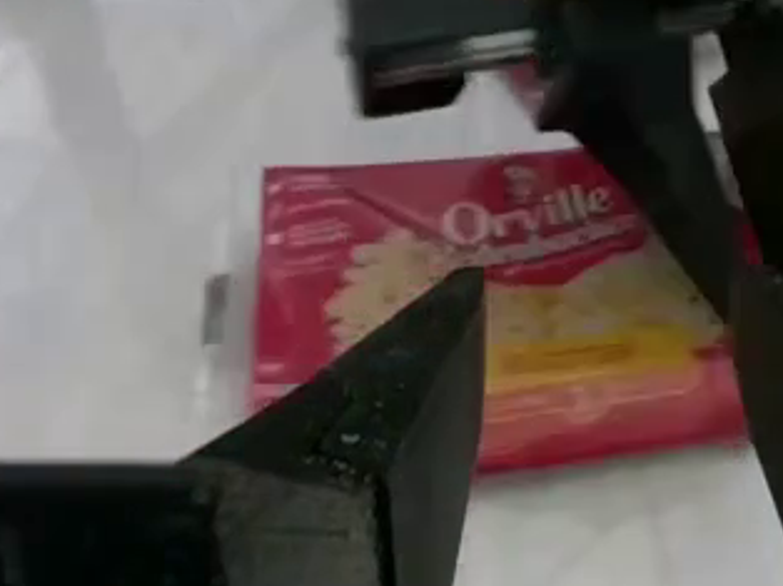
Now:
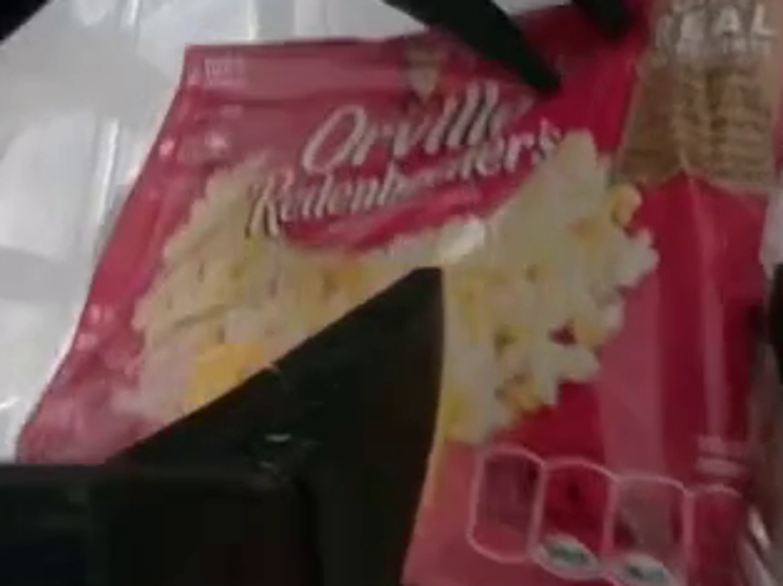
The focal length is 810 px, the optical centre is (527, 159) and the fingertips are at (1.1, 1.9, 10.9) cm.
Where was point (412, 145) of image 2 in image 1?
[538, 222]
